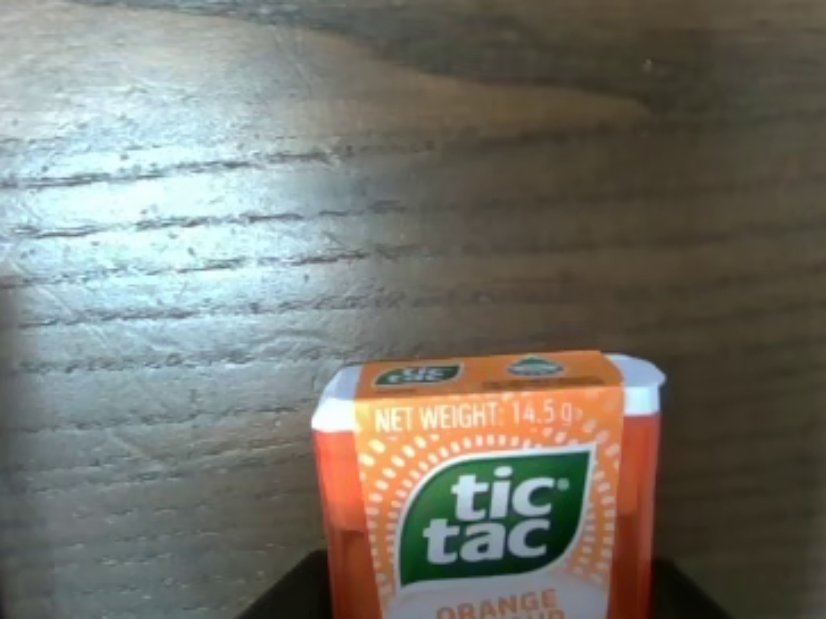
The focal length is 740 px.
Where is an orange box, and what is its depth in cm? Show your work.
Location: (488, 451)
Opposite edges: (328, 543), (651, 543)
Span in the image = 651 - 328 = 323 px
True span ≈ 3.5 cm
Depth = focal length * true span / span in the image = 740 * 3.5 / 323 = 8.0 cm
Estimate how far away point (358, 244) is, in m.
0.090
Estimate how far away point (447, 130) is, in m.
0.088
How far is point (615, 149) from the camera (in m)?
0.091
